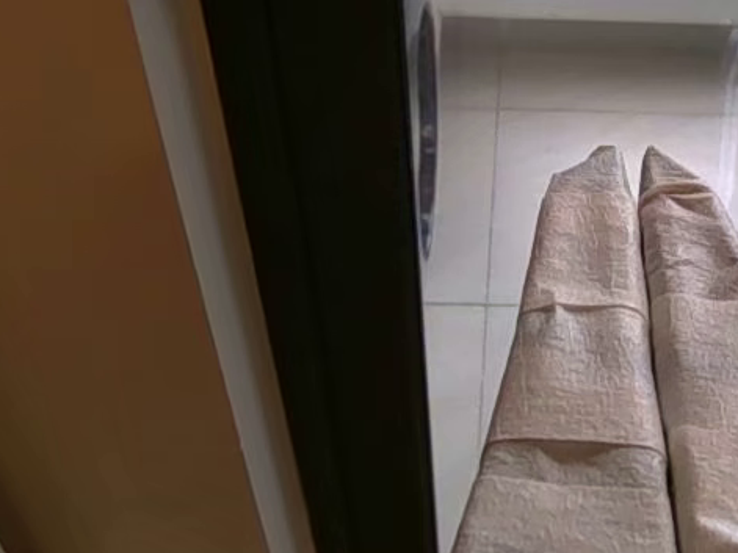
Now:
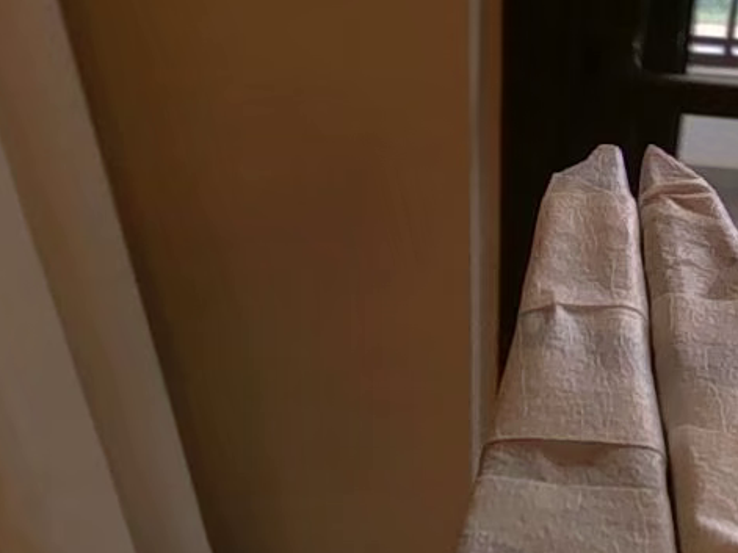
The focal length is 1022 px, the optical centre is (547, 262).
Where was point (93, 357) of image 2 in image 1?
out of view
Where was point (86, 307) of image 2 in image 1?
out of view
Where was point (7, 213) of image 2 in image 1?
out of view
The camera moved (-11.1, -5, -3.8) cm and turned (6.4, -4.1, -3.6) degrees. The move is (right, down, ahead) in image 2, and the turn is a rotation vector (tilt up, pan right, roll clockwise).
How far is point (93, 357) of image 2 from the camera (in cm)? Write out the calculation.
Same point in image 1: out of view, so can't triangulate
Depth by eye ≈ 50.4 cm
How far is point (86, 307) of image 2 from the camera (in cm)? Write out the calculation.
Same point in image 1: out of view, so can't triangulate
Depth by eye ≈ 48.9 cm
